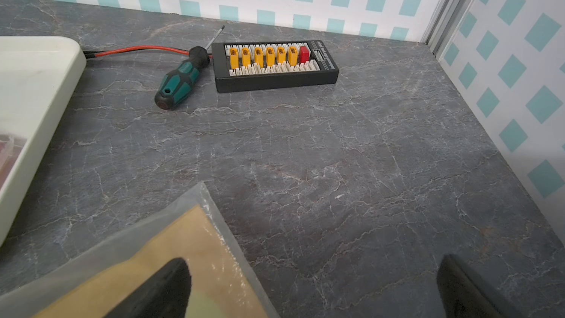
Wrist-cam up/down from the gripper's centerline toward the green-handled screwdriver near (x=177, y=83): up
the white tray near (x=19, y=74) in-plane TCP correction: left by 287 mm, up by 26 mm
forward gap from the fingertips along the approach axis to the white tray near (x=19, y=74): 180 mm
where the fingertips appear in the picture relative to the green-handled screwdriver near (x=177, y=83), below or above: below
